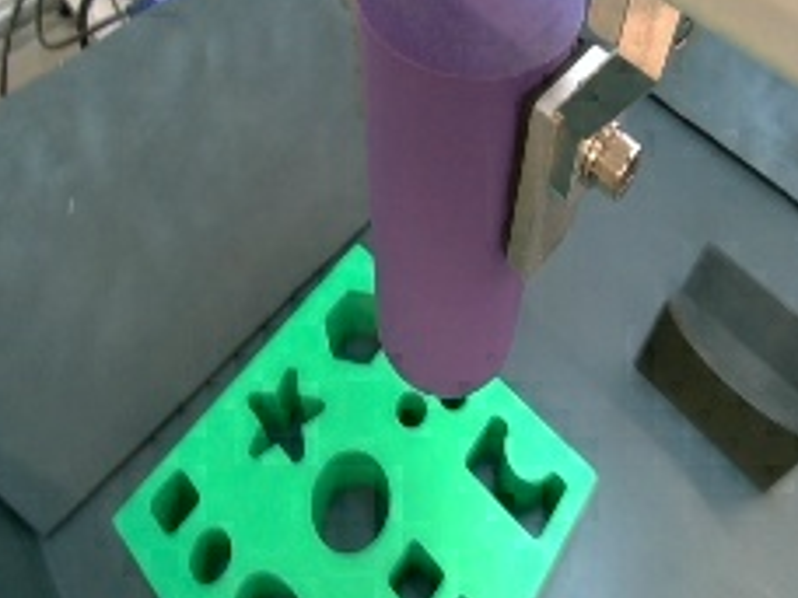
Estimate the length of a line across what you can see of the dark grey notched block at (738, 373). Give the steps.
Actual size ~ 11.3 cm
Endpoints: (695, 426), (789, 313)
Size in pixels = sqrt((789 - 695)**2 + (426 - 313)**2) = 147 px
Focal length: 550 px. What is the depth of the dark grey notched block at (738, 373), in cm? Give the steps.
Distance from the camera = focal length * actual size / size in pixels = 550 * 11.3 / 147 = 42.3 cm
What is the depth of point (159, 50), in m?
0.411
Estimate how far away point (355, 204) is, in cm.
51.2
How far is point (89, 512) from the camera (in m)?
0.398
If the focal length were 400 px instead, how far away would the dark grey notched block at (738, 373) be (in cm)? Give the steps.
Distance from the camera = focal length * actual size / size in pixels = 400 * 11.3 / 147 = 30.7 cm
